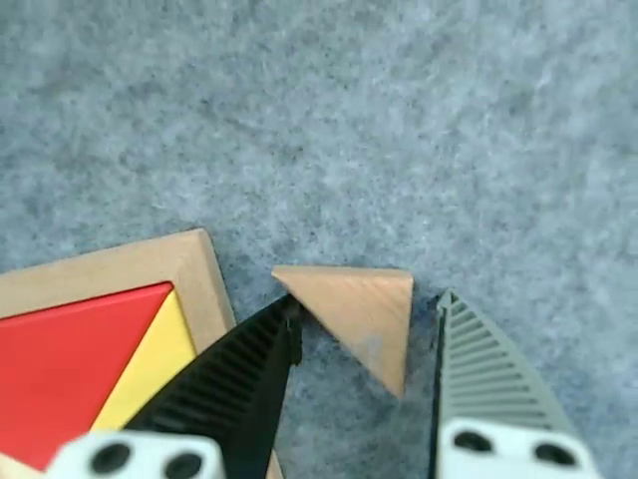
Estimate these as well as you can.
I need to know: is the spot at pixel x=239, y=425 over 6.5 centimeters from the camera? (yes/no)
yes
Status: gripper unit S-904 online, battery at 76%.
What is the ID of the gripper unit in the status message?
The gripper unit's ID is S-904.
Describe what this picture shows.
A gripper with ridged fingers is positioned around a bare wooden triangle on a mottled grey surface, next to a wooden frame holding red and yellow pieces.
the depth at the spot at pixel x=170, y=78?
around 10.7 centimeters
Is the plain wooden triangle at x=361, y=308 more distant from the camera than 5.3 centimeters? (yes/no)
yes
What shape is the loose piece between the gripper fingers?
It is a triangle.
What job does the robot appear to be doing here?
Picking up a puzzle piece
